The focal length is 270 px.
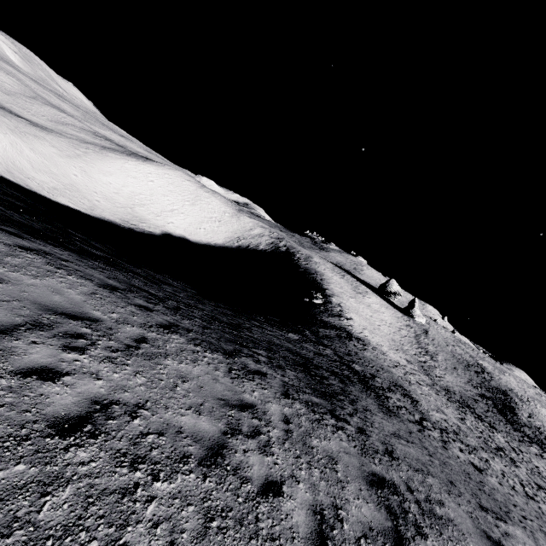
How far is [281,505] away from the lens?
4.48 metres

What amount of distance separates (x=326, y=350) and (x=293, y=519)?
60.4 feet

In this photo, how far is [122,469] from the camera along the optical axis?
3.53 m

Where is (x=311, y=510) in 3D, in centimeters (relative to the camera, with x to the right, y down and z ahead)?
(68, 414, 476)

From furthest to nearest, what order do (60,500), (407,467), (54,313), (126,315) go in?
1. (407,467)
2. (126,315)
3. (54,313)
4. (60,500)

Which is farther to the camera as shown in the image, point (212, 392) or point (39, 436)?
point (212, 392)

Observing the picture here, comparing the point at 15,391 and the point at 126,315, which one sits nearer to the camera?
the point at 15,391

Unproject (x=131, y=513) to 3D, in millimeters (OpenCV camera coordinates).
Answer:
(-1632, 2777, 3156)

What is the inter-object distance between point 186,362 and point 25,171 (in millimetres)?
72651

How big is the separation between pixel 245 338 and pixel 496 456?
24.4 meters

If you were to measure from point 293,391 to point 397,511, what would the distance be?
3.87 meters

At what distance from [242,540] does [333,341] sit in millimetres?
25920

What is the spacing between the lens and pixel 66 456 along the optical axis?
10.8ft

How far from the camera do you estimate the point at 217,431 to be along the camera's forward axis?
518 centimetres

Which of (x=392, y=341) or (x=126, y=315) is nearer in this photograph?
(x=126, y=315)

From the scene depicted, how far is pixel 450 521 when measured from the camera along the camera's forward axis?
7246 mm

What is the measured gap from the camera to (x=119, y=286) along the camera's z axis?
8727 mm

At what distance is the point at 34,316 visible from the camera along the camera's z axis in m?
5.11

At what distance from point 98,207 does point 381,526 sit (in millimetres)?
79253

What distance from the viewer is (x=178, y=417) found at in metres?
4.91

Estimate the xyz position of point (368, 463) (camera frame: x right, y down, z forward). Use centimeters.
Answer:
(263, 523, 748)

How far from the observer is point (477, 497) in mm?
10195

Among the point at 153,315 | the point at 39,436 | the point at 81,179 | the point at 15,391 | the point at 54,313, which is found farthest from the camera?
the point at 81,179
